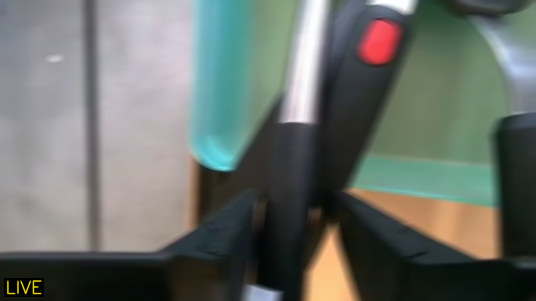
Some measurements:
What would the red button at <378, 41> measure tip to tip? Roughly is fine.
2 centimetres
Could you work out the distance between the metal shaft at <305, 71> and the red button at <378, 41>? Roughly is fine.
3 centimetres
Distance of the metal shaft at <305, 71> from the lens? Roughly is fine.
10 centimetres
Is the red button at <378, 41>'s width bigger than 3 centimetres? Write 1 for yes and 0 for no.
0
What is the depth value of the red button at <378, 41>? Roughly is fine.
10 centimetres
